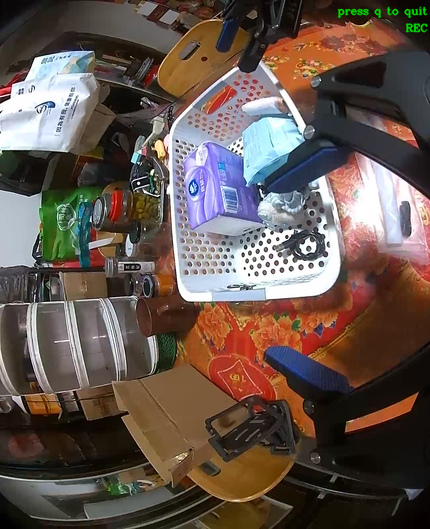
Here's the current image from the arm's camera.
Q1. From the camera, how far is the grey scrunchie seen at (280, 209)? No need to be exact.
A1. Approx. 9 inches

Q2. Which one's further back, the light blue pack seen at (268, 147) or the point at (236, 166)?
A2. The point at (236, 166)

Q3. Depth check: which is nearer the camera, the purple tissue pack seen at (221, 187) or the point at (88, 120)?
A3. The purple tissue pack seen at (221, 187)

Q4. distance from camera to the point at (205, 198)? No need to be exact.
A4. Approx. 10 inches

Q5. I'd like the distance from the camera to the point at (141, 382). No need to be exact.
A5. Approx. 15 inches

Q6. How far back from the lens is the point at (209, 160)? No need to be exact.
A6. Approx. 10 inches

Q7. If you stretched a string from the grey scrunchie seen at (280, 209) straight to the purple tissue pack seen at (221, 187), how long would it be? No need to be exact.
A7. Approx. 3 inches

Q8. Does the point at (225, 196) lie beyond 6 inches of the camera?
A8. Yes

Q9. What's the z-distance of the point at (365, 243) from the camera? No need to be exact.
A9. Approx. 8 inches

